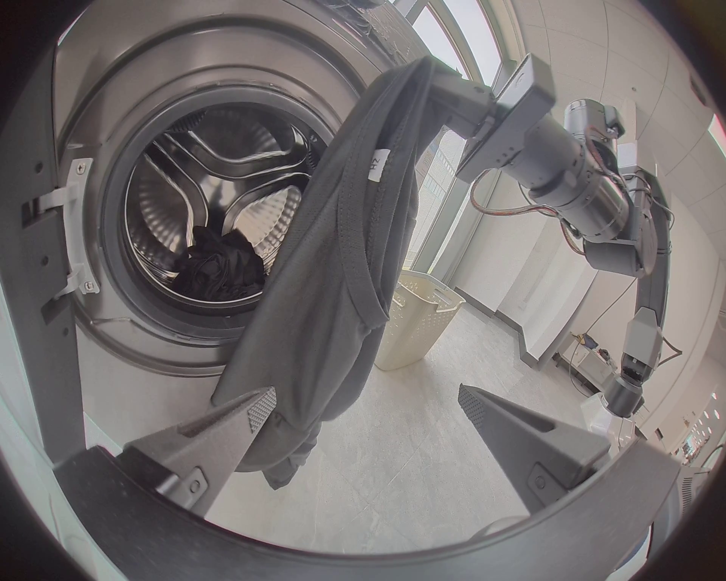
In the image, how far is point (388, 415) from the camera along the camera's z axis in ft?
1.89

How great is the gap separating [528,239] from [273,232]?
241.6cm

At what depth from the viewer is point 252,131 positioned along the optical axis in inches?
12.89

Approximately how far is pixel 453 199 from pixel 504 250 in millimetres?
839

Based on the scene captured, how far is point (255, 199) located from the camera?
41.7 centimetres

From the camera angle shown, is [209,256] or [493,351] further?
[493,351]

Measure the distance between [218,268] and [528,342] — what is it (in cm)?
228.3

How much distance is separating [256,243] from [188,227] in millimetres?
188

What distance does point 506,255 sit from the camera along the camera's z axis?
1.87 metres

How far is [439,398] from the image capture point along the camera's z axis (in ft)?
2.33

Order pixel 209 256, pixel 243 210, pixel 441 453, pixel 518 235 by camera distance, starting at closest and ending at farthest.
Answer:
pixel 209 256 → pixel 243 210 → pixel 441 453 → pixel 518 235

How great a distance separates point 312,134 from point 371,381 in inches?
28.68

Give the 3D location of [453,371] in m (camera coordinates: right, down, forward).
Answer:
(0.471, 0.425, 0.916)

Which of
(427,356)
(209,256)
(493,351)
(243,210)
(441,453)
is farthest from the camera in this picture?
(493,351)

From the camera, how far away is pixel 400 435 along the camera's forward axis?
0.52 meters

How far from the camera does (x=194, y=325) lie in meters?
0.21

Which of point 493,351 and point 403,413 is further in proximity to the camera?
point 493,351

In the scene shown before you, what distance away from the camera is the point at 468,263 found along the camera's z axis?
211.0 centimetres

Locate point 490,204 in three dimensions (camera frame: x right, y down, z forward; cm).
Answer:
(142.4, -95.5, 184.0)

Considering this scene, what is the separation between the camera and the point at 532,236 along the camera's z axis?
168.2cm

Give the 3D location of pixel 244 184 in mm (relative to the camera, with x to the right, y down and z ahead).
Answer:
(-272, -241, 371)

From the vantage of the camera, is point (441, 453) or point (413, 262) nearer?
point (441, 453)

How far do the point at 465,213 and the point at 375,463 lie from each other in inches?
84.31
